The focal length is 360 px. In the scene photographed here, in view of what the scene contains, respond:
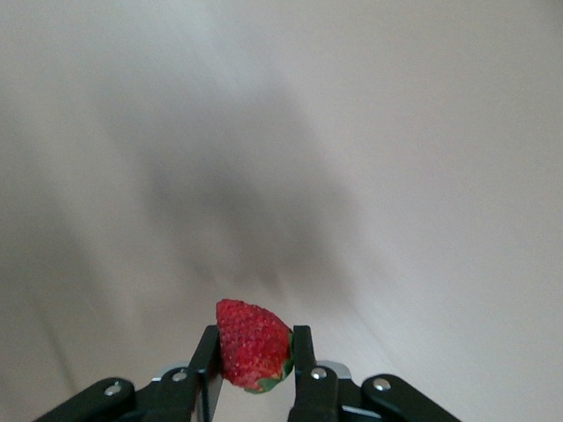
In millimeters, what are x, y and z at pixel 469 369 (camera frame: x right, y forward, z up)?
(112, 212, -94)

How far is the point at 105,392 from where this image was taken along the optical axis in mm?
106

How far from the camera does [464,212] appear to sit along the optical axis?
220mm

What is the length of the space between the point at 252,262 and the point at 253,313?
3.18 inches

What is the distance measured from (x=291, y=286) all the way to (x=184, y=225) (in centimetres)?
7.8

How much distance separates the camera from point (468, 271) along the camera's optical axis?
0.711 ft

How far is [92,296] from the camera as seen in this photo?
22.9 cm

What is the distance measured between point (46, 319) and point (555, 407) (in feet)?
1.027

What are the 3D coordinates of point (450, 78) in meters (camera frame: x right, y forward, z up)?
(0.106, 0.227, 0.084)

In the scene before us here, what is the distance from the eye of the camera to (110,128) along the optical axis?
237mm

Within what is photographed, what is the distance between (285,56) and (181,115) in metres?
0.077

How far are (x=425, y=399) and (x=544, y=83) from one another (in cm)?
21.8

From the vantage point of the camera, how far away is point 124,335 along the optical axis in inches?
8.89

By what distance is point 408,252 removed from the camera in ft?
0.721

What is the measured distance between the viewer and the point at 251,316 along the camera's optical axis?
144 millimetres

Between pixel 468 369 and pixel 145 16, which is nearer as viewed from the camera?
pixel 468 369

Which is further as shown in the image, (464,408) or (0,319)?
(0,319)

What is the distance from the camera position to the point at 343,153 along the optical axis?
0.746 ft

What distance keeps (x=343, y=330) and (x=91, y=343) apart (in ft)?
0.519

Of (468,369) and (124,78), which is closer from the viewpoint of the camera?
(468,369)

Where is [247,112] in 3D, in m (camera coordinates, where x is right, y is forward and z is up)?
(-0.022, 0.233, 0.063)
